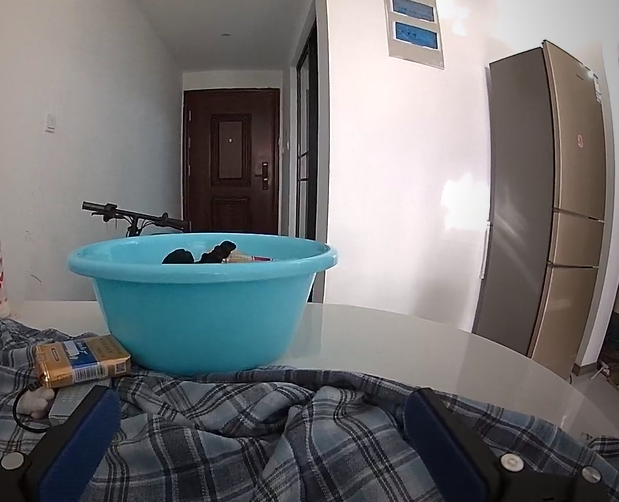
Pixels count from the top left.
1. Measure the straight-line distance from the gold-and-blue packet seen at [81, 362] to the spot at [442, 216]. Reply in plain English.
distance from the gold-and-blue packet seen at [81, 362] to the spot at [442, 216] is roughly 6 feet
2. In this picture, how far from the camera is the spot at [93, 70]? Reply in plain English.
The camera is separated from the spot at [93, 70] by 5 feet.
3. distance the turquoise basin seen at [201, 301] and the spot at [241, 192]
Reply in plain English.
The distance of the turquoise basin seen at [201, 301] from the spot at [241, 192] is about 13 feet.
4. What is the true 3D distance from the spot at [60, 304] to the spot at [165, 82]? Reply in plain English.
Taking depth into account, the spot at [60, 304] and the spot at [165, 82] are 11 feet apart.
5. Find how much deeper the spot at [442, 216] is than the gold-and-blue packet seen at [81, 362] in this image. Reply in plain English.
Measured from the camera, the spot at [442, 216] sits behind the gold-and-blue packet seen at [81, 362] by 5 feet.
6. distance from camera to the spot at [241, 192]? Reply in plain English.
From the lens, the spot at [241, 192] is about 14 feet away.
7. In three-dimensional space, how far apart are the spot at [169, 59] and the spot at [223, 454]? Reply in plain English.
In the real scene, the spot at [169, 59] and the spot at [223, 454] are separated by 12 feet, point to point.
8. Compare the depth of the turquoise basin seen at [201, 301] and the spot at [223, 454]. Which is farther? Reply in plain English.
For the turquoise basin seen at [201, 301] versus the spot at [223, 454], the deeper object is the turquoise basin seen at [201, 301].
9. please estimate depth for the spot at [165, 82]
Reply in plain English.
The picture puts the spot at [165, 82] at a depth of 10 feet.
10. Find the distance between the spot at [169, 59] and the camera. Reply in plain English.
The picture puts the spot at [169, 59] at a depth of 10 feet.
